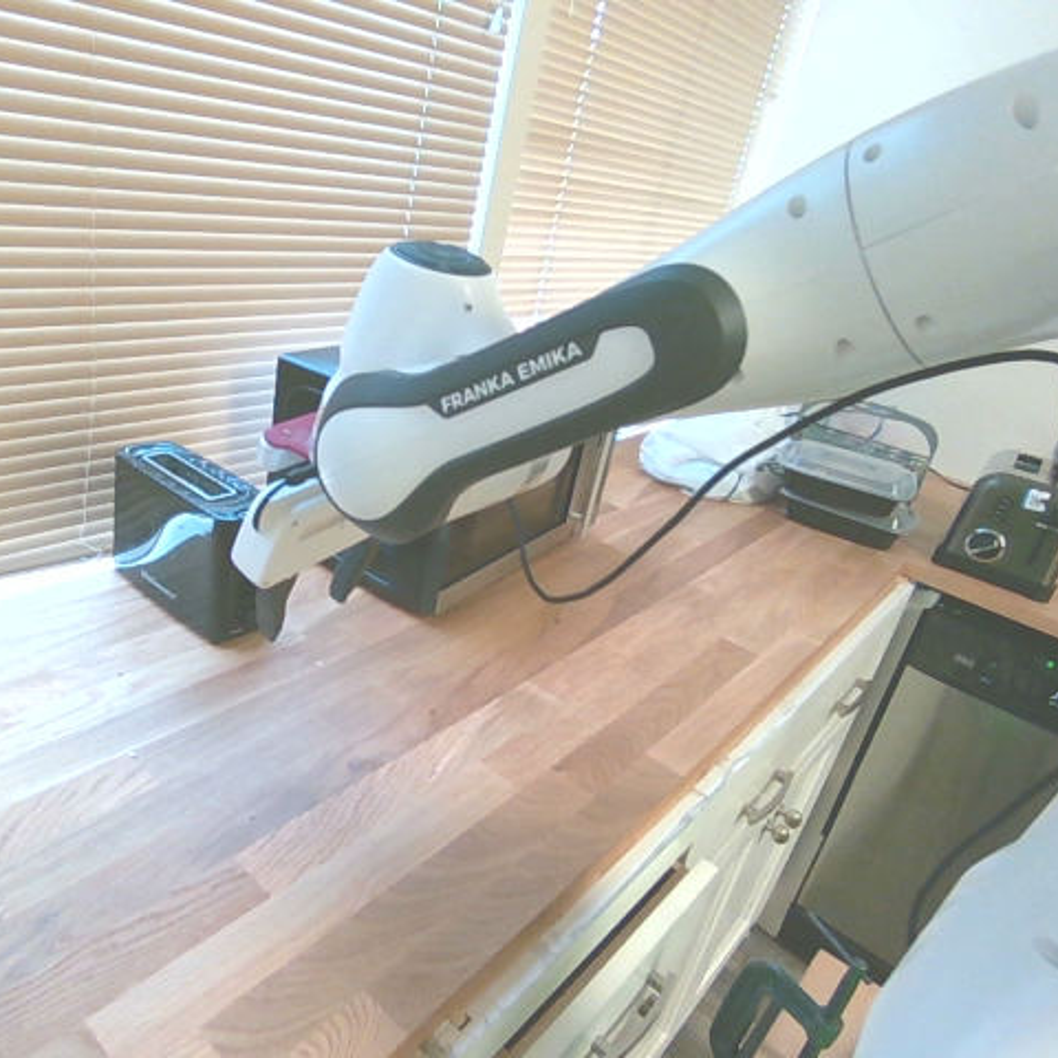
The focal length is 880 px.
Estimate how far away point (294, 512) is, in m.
0.608
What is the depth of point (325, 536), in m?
0.665
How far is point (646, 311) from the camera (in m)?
0.384
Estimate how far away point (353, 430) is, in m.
0.481
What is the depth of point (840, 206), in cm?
35.9
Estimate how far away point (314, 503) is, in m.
0.620
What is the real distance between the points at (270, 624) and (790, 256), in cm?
48.9
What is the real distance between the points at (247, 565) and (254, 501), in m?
0.049
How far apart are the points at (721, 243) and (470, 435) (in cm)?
14.5
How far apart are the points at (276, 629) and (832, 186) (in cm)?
51.3
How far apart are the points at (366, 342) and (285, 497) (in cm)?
12.1
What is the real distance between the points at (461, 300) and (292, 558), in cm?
22.6
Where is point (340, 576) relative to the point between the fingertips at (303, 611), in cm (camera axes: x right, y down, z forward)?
3.2, -3.0, 1.5
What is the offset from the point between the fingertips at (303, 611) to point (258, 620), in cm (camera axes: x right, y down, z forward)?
-3.2, 0.4, -3.9
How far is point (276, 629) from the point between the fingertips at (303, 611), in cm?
5.1
